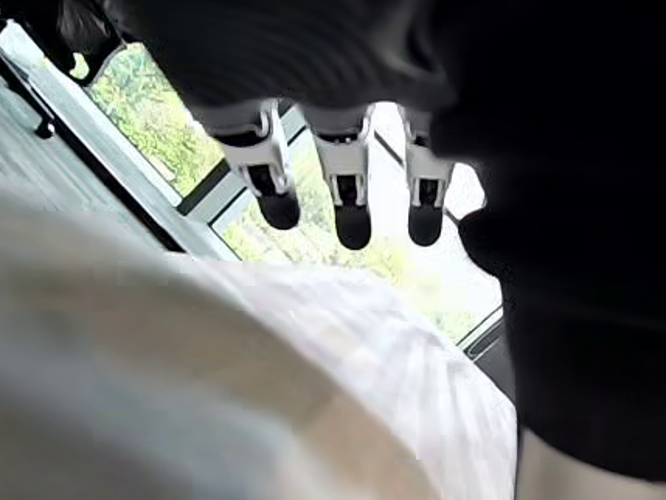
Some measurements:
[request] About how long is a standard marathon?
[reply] A standard marathon is about 42 kilometres long.
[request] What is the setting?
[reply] It is indoors, beside large windows that look out on greenery.
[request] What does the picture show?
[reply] A tilted, close-up view past dark robot fingers with pale joints shows blurry white fabric in front of windows with greenery outside.
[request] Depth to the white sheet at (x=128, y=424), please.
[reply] 0.105m
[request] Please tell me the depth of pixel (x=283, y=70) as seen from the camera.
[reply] 0.084m
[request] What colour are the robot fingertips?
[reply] Black
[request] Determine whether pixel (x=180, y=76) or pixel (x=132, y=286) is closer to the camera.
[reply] pixel (x=180, y=76)
